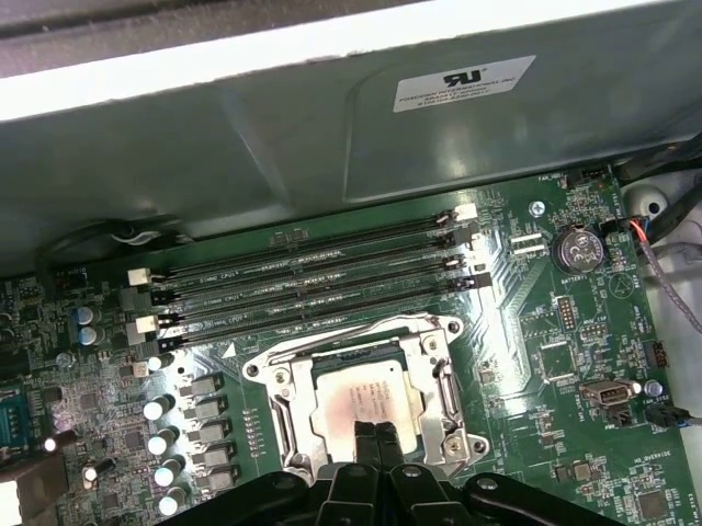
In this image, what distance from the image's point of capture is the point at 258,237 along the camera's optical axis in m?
0.202

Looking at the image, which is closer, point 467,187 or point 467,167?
point 467,167

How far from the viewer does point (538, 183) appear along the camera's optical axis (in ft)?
0.685

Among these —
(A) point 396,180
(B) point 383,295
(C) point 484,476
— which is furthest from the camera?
(B) point 383,295

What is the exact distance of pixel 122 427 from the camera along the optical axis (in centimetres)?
19.3

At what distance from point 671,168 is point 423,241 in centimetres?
14.4

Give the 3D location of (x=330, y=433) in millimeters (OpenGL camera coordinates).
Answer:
(-9, -73, -190)

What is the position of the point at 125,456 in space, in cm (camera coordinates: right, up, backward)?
(-10.1, -8.5, -19.3)

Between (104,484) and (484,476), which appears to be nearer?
(484,476)

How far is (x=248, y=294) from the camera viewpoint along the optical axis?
0.199 metres

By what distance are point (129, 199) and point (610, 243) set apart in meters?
0.209

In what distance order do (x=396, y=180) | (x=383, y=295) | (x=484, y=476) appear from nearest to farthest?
(x=484, y=476) < (x=396, y=180) < (x=383, y=295)

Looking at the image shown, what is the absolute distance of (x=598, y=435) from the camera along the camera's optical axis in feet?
0.659

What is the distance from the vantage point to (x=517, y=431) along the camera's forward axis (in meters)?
0.200

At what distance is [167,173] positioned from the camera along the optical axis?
0.403ft

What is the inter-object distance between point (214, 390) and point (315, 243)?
0.079 m

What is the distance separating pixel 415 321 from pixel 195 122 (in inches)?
5.31

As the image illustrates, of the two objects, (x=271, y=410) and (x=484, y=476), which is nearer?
(x=484, y=476)

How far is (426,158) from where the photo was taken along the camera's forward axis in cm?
15.5

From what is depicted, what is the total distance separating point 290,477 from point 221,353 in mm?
100

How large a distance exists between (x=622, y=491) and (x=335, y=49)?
234 millimetres

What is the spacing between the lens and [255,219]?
196mm

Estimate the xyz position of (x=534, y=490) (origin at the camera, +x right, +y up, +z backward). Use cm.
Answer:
(4.3, -5.3, -10.2)
